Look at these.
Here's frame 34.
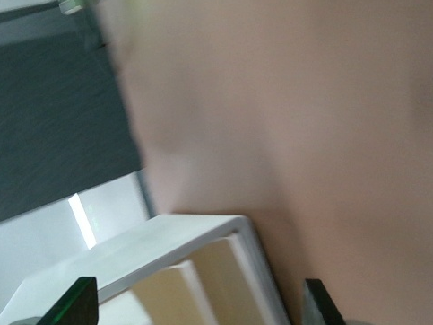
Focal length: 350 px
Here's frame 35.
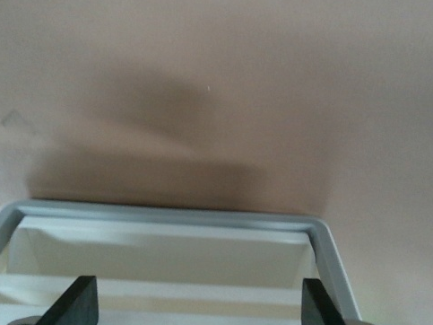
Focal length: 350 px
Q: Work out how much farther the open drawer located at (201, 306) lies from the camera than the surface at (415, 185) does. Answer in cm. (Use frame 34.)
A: 17
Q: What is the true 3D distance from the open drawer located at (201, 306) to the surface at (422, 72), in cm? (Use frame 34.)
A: 30
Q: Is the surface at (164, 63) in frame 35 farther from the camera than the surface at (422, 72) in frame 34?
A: Yes.
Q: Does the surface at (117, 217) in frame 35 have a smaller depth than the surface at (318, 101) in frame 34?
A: No.
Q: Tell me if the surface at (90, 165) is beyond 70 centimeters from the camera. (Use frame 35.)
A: No.
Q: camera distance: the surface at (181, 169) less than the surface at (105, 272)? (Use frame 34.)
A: No.
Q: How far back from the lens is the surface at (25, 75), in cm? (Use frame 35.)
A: 25
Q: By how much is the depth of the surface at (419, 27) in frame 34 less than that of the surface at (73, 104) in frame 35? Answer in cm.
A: 9
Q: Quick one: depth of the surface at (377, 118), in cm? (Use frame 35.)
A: 25
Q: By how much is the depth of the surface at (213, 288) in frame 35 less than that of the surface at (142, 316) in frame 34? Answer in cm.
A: 8
